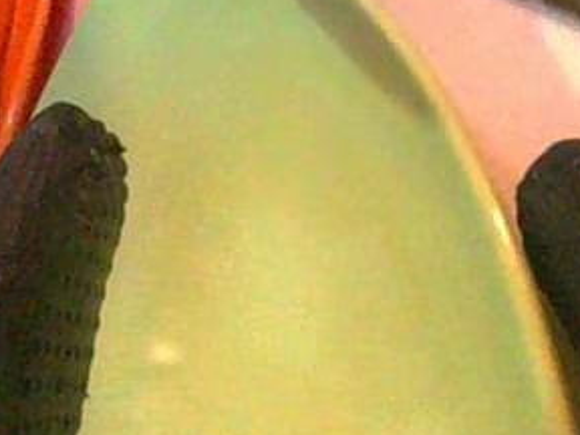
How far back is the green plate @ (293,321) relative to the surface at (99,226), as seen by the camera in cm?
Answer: The distance from the camera to the green plate @ (293,321) exceeds that to the surface at (99,226) by 5.6 centimetres.
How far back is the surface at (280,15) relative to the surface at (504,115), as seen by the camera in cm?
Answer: The distance from the camera to the surface at (280,15) exceeds that to the surface at (504,115) by 2.9 centimetres.
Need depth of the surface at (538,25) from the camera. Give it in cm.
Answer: From the lens, the surface at (538,25) is about 11.6 centimetres away.
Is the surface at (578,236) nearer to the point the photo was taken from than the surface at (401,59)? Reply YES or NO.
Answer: YES
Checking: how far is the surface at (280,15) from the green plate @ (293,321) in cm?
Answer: Straight-line distance, the surface at (280,15) to the green plate @ (293,321): 5.6 centimetres.
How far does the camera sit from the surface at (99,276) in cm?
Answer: Seen from the camera, the surface at (99,276) lies at a depth of 9.7 centimetres.
